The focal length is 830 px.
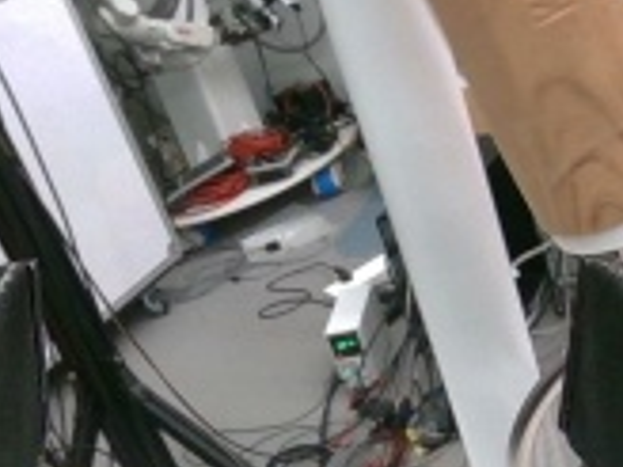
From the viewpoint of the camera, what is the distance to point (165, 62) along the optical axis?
3.049 meters

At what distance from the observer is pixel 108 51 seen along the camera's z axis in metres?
2.983

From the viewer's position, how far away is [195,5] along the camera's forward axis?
9.772 ft

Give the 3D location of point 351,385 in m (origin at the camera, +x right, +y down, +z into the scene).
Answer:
(0.082, 0.329, 1.788)

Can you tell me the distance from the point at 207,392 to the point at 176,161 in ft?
4.614

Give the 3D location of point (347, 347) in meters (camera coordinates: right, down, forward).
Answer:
(0.072, 0.244, 1.768)

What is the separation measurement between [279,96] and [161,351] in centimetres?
129.3

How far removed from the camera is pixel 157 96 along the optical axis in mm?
3221

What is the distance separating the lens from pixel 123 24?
282.5 centimetres

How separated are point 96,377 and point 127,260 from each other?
3.670 feet

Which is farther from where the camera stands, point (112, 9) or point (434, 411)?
point (112, 9)

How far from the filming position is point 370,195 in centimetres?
285.1

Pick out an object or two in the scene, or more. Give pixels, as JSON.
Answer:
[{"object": "tan wood-grained cylinder", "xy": [526, 17]}, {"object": "white pole", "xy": [442, 267]}]

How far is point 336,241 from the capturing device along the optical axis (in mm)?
2603

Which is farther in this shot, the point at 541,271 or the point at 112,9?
the point at 112,9

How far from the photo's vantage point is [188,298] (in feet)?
8.611

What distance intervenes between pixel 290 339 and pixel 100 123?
3.101ft
